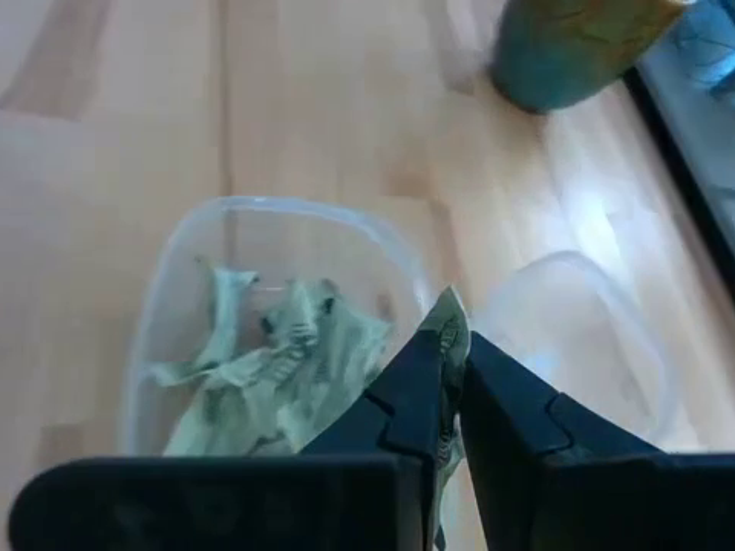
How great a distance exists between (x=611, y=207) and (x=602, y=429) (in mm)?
317

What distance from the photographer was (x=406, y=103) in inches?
12.18

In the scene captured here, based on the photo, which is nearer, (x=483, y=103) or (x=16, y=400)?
(x=16, y=400)

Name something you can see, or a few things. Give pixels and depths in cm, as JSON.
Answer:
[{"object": "packet", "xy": [447, 329], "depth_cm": 10.0}]

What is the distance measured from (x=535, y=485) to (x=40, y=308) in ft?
0.598

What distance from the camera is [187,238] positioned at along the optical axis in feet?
0.706

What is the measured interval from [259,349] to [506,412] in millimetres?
125

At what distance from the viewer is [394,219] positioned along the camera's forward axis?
0.262 meters

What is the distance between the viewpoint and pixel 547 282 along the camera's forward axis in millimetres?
281

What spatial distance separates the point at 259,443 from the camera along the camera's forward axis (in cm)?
17.8

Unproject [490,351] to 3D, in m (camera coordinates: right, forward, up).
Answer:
(0.023, 0.093, -0.014)

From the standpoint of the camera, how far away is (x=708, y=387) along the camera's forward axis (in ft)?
0.947

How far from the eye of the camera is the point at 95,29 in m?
0.249

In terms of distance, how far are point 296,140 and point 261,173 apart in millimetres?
31

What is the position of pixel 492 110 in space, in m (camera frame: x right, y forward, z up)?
(0.087, 0.340, 0.114)

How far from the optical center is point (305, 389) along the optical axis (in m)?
0.176

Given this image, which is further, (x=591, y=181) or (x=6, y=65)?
(x=591, y=181)

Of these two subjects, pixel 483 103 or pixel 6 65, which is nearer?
pixel 6 65
